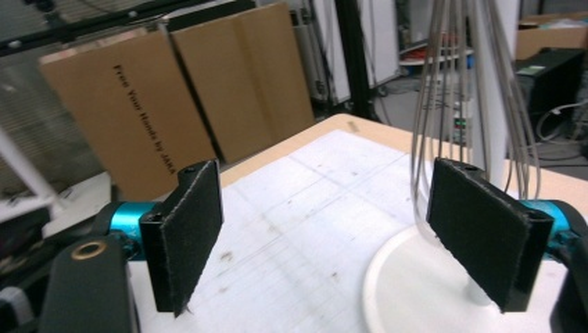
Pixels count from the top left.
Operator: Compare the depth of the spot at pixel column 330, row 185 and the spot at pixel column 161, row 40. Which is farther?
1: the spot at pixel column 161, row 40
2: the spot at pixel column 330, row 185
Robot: 1
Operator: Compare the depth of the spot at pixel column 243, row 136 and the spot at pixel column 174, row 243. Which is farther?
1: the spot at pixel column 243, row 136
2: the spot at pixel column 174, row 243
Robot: 1
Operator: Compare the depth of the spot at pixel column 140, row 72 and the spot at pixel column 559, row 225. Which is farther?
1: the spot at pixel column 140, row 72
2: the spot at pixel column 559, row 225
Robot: 1
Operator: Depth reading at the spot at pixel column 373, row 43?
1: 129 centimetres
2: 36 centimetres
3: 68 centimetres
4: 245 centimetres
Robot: 4
